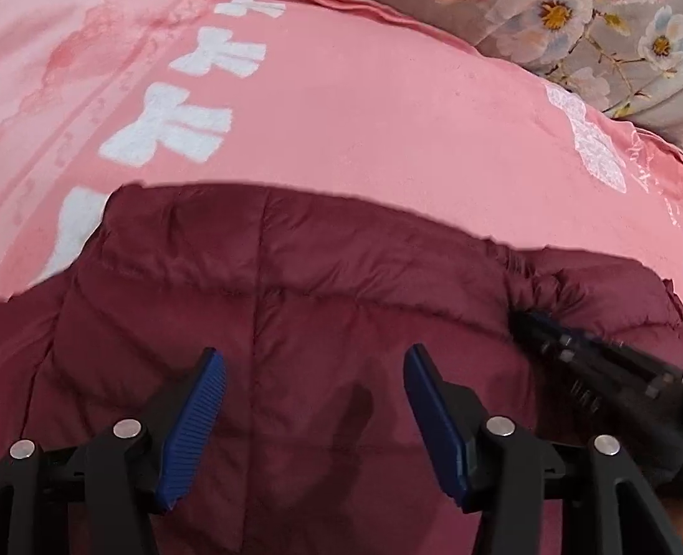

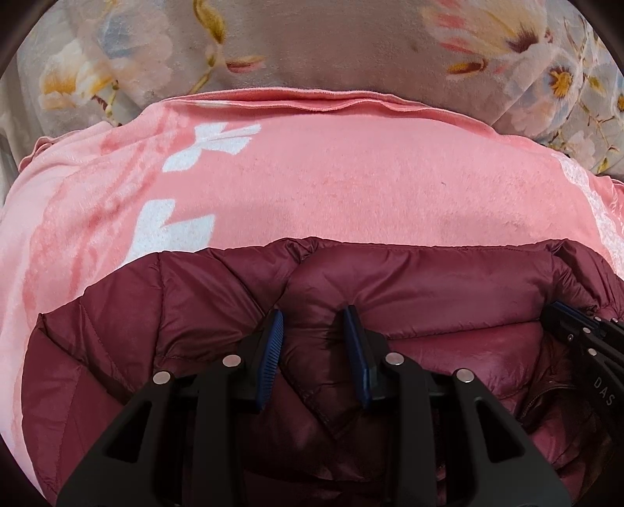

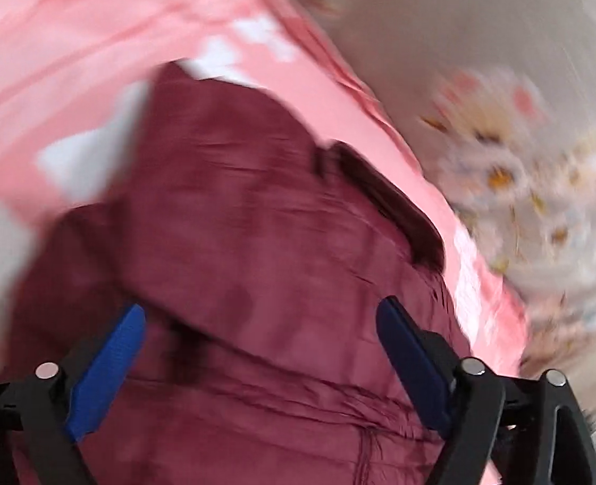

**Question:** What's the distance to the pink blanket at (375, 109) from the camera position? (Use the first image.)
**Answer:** Approximately 37.1 cm.

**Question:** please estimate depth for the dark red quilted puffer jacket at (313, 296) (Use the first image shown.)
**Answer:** Approximately 17.0 cm.

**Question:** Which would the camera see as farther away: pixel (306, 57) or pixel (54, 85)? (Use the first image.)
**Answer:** Pixel (306, 57).

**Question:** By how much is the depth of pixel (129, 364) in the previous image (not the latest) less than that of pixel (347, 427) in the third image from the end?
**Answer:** 5.3 cm.

